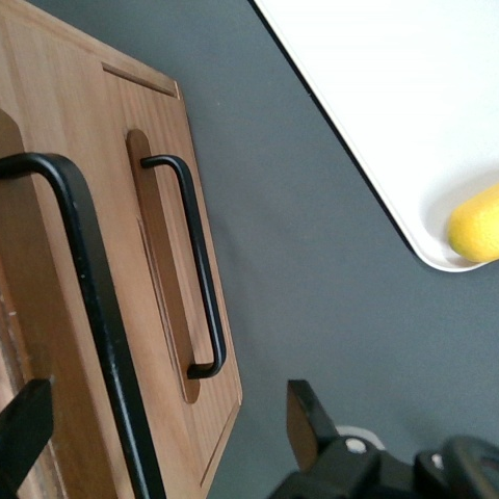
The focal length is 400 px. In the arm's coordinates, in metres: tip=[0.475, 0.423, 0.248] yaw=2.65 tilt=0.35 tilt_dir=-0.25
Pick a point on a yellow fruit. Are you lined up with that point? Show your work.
Yellow fruit: at (483, 222)
Going straight down, the gripper lands at: (269, 249)
Gap right in the image: about 0.165 m
Gap up in the image: about 0.037 m
Image right, in the arm's axes = (cos(yaw), sin(yaw)) = (cos(2.65), sin(2.65)) = (-0.882, 0.472)
Image up, in the arm's axes = (-sin(yaw), cos(yaw)) = (-0.472, -0.882)
Move = gap right * image right + gap up * image up = 0.165 * (-0.882, 0.472) + 0.037 * (-0.472, -0.882) = (-0.163, 0.045) m
Goal = tip + move = (0.475, 0.423) + (-0.163, 0.045) = (0.312, 0.468) m
Distance to move = sqrt((-0.163)^2 + 0.045^2) = 0.169 m
Lined up (within 0.02 m)? 0.169 >= 0.02, so no
